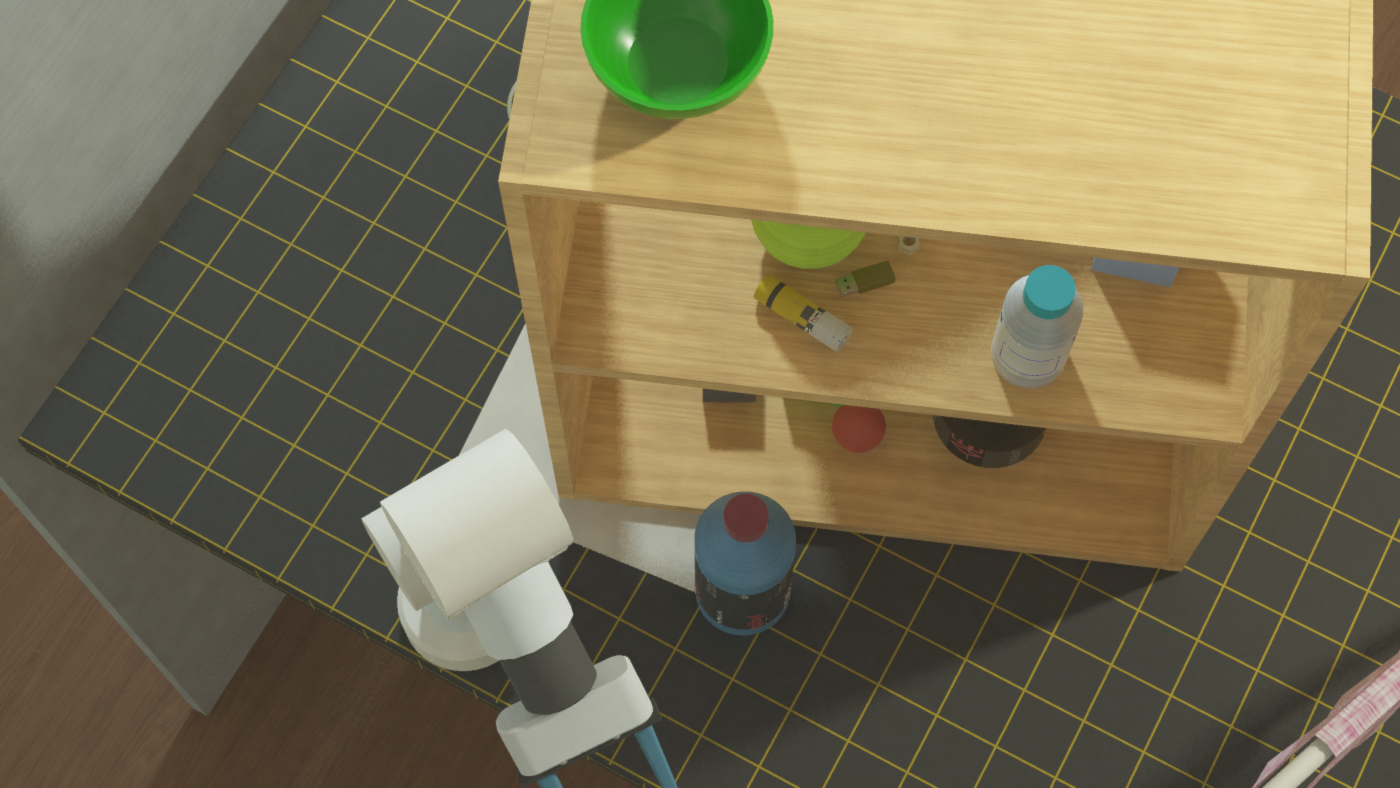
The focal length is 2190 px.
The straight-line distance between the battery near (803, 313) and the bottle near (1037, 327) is 16 cm.
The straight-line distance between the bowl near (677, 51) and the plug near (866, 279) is 27 cm.
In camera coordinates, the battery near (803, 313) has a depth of 139 cm.
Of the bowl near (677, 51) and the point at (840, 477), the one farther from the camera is the point at (840, 477).
